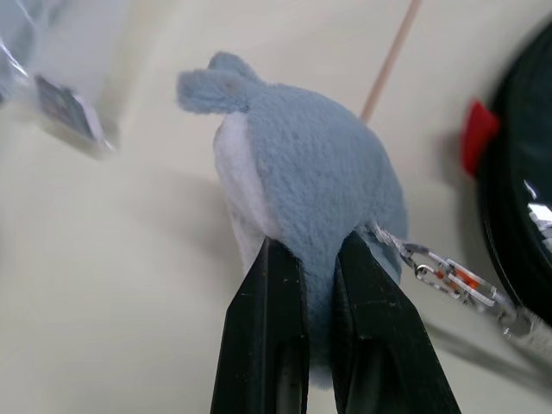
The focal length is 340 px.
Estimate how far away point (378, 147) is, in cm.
9.1
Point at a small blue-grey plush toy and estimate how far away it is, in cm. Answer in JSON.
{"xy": [307, 176], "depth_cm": 7.4}
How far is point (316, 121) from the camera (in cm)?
8.1
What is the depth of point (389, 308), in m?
0.063
